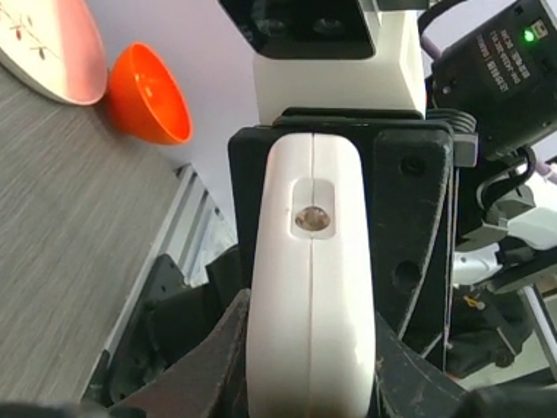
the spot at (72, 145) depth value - 52 cm
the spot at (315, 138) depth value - 10 cm
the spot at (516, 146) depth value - 24 cm
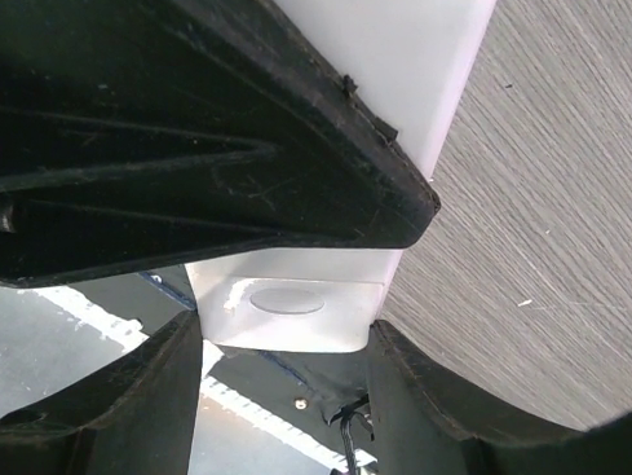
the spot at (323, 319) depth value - 13 cm
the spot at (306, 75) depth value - 7 cm
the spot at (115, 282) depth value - 32 cm
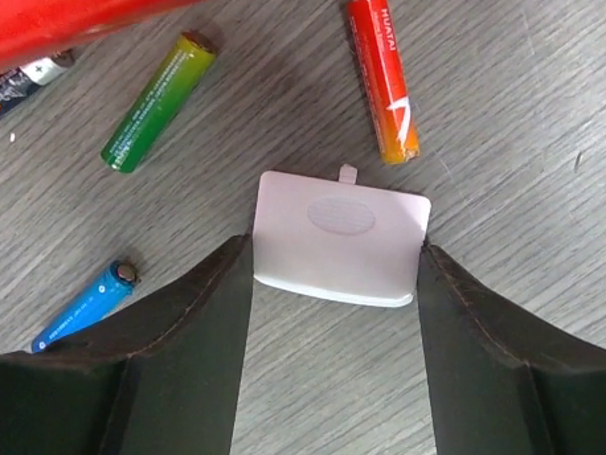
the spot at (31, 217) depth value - 17 cm
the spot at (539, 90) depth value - 13 cm
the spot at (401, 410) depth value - 17 cm
